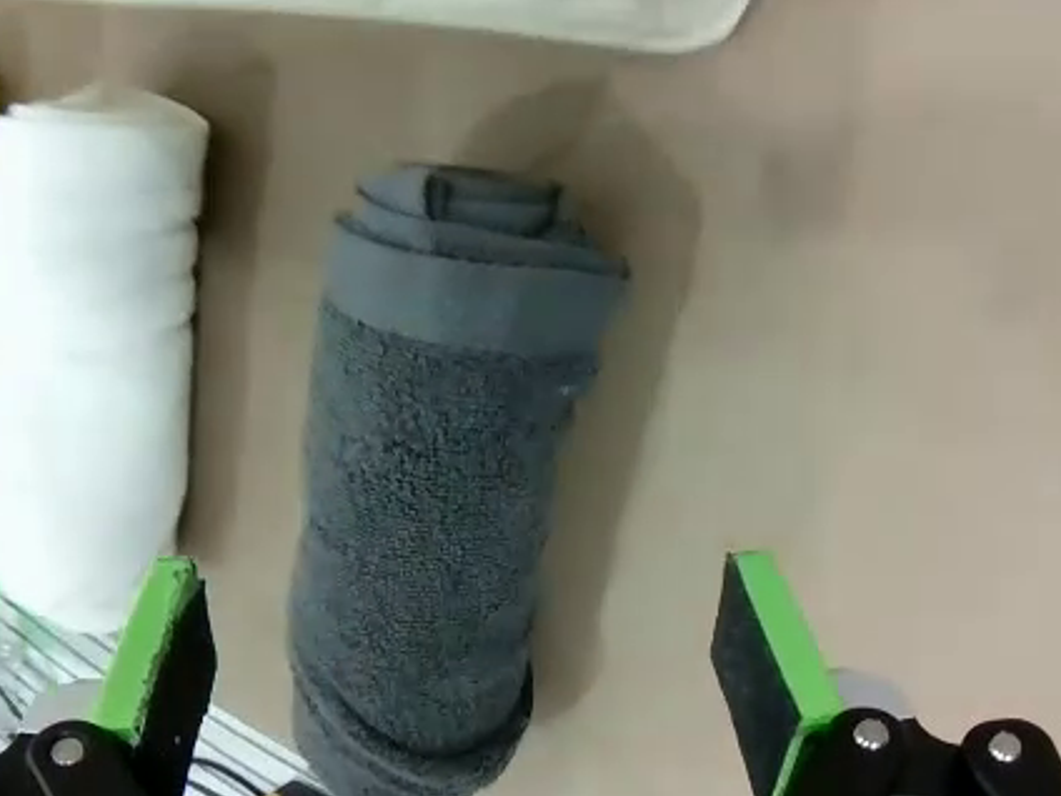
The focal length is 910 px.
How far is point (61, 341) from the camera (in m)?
0.299
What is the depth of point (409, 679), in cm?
24.4
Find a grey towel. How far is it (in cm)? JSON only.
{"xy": [469, 299], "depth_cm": 21.5}
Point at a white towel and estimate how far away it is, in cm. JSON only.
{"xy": [91, 183], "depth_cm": 29.0}
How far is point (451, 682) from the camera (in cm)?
24.8
